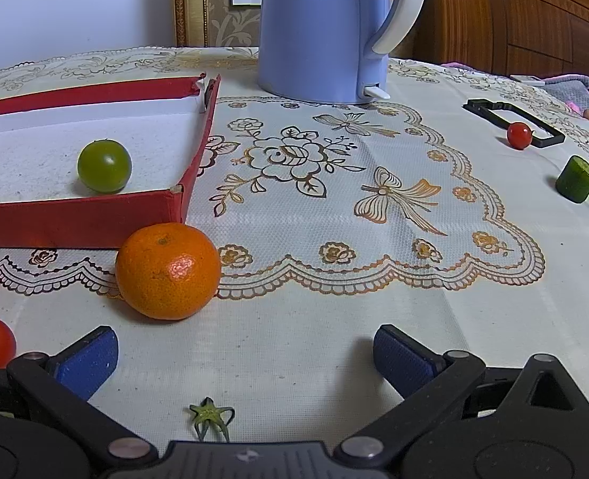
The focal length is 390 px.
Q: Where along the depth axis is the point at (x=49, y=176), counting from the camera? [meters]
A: about 0.243 m
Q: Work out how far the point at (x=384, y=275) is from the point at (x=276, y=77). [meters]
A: about 0.279 m
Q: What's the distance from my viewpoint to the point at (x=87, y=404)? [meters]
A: about 0.064 m
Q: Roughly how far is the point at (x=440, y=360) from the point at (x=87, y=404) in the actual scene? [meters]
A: about 0.084 m
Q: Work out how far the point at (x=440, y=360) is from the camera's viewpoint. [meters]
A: about 0.096 m
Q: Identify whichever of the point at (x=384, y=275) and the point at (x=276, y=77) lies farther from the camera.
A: the point at (x=276, y=77)
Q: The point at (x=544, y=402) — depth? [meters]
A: about 0.075 m
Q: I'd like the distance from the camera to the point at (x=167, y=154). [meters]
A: about 0.272 m
